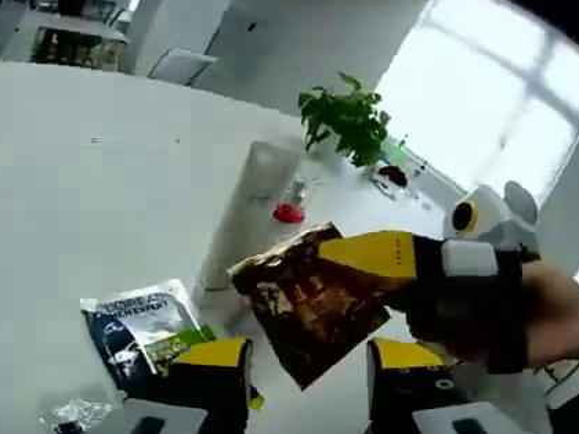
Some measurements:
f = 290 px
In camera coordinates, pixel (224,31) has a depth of 3.121 m.
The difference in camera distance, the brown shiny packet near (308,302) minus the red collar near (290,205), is -0.159 m.
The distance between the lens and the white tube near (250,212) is 0.245 m.
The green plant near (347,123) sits 0.961 m from the camera.
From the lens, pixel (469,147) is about 2.026 m away.
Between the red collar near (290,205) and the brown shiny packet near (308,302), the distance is 0.167 m.
